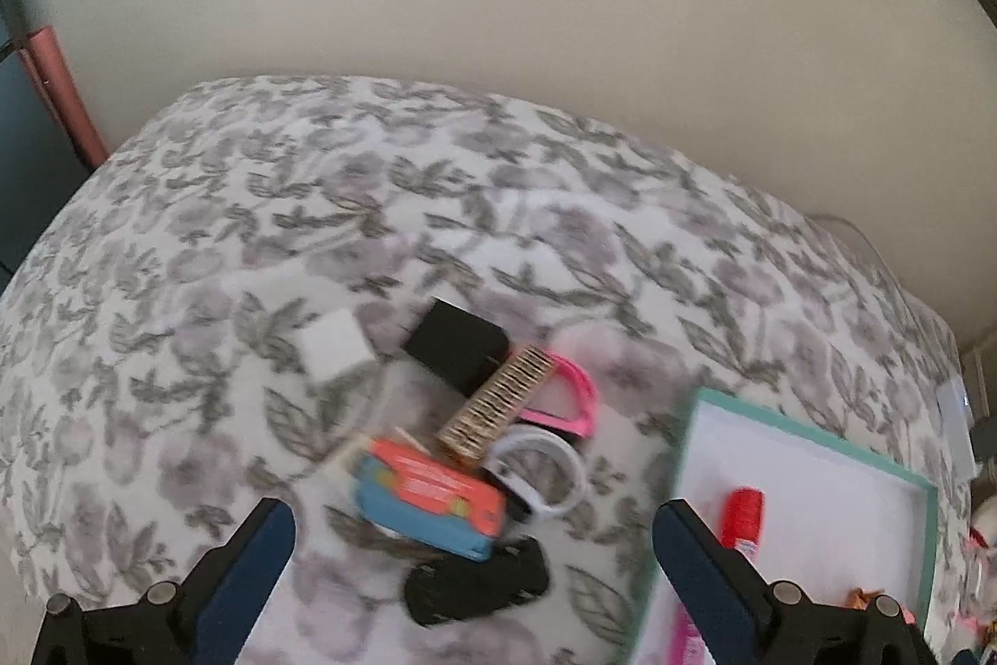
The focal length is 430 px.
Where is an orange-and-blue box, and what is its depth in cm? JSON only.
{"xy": [431, 500], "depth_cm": 19.0}
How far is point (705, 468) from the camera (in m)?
0.23
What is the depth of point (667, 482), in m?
0.23
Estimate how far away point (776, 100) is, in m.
0.27
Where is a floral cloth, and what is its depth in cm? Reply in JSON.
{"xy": [403, 182], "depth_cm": 33.7}
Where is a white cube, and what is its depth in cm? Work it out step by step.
Pixel: (334, 348)
Edge pixels: (300, 360), (363, 332)
Size in pixels = √((363 − 300)² + (360 − 332)²) = 69 px
Real size ≈ 4.2 cm
Distance = focal length × real size ÷ size in pixels = 430 × 4.2 ÷ 69 = 26.2 cm
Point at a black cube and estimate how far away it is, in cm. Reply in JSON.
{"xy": [455, 345], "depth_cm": 23.4}
